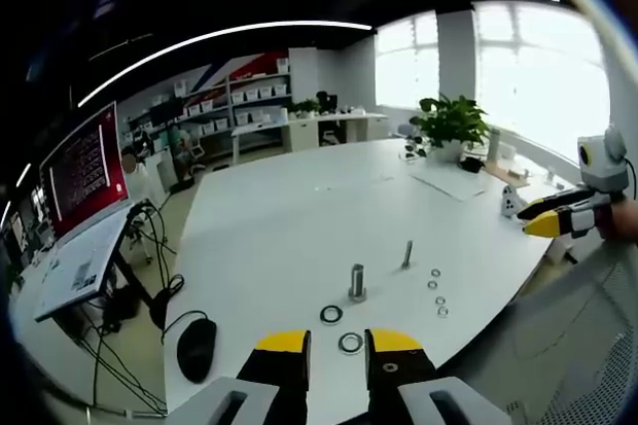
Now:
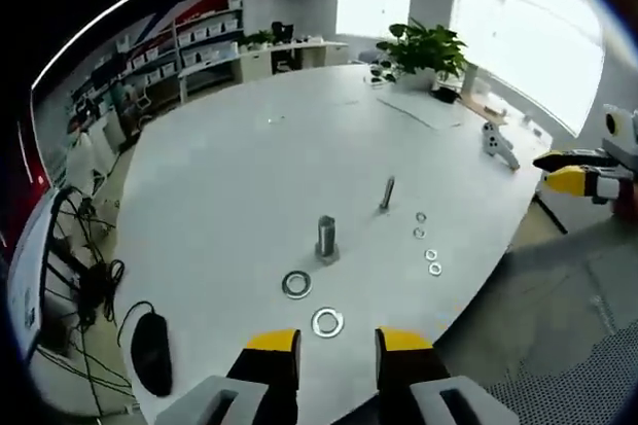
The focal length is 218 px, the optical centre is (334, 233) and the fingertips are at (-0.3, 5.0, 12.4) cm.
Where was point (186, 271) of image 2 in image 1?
[241, 294]
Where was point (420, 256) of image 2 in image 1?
[432, 301]
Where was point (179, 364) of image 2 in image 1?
[218, 361]
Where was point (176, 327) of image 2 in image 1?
[224, 333]
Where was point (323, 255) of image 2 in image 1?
[354, 296]
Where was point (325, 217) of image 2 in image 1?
[356, 265]
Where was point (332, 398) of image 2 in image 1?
[347, 401]
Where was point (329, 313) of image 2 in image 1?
[353, 338]
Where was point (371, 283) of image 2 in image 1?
[390, 319]
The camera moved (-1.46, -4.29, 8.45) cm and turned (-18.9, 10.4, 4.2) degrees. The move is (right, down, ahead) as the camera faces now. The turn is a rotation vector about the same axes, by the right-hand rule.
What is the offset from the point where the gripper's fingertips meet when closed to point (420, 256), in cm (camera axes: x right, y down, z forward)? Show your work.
Match in image 1: (432, 301)
Lens distortion: too large to triangulate
Estimated depth ≈ 28.3 cm
Right of the camera ≈ 11.8 cm
Down from the camera ≈ 3.2 cm
From the fingertips = (right, down, depth) - fingertips = (11.8, 3.2, 28.3) - (-0.3, 5.0, 12.4) = (12.1, -1.8, 15.9) cm
Between the fingers? no
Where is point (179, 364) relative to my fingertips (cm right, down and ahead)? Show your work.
Match in image 1: (218, 361)
Lens distortion: too large to triangulate
Estimated depth ≈ 18.0 cm
Right of the camera ≈ -19.2 cm
Down from the camera ≈ 16.3 cm
From the fingertips = (right, down, depth) - fingertips = (-19.2, 16.3, 18.0) - (-0.3, 5.0, 12.4) = (-18.9, 11.3, 5.6) cm
Between the fingers? no
